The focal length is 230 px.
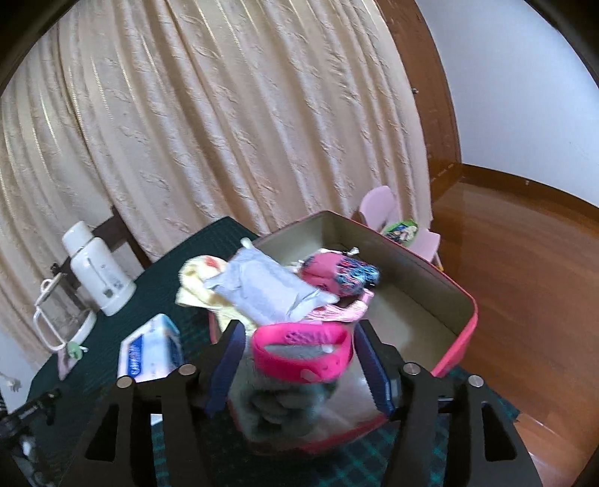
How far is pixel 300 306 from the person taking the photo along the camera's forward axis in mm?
168

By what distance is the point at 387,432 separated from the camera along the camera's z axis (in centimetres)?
12.7

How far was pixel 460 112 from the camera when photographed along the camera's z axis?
139.0 cm

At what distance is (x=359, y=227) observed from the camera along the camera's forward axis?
253 millimetres

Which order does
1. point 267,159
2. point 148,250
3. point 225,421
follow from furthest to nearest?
1. point 267,159
2. point 148,250
3. point 225,421

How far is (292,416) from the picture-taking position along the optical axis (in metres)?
0.105

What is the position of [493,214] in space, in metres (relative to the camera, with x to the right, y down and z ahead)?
(1.512, -0.393, 1.314)

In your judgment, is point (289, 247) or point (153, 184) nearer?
point (289, 247)

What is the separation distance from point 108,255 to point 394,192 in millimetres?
1282

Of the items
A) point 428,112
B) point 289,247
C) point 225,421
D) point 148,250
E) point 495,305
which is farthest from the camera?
point 428,112

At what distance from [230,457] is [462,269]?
54.22 inches

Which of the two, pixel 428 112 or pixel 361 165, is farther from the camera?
pixel 428 112

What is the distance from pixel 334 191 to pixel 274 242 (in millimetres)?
722

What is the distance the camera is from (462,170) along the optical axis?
177.4cm

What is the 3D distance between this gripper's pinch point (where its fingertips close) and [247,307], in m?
0.059

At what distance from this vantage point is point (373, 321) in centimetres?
21.0

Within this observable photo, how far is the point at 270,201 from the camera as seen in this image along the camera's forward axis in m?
0.791

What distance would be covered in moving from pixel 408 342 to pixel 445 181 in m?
2.077

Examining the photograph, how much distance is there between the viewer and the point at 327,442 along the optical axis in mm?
95

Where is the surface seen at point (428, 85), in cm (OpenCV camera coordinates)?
(99.4, -139.2, 118.0)

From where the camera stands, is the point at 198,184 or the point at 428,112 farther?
the point at 428,112

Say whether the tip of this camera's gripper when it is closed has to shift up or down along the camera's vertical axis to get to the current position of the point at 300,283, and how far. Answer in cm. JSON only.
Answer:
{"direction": "up", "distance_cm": 2.2}

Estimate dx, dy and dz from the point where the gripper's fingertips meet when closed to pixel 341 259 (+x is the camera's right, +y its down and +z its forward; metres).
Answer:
(0.037, -0.042, 0.086)

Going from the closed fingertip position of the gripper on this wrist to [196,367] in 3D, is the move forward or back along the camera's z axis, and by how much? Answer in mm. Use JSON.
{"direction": "back", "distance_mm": 57}

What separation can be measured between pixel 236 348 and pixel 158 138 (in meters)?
0.768

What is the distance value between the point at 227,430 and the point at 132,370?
12.8 centimetres

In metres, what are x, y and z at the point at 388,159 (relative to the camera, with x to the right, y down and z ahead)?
(0.451, -0.541, 1.046)
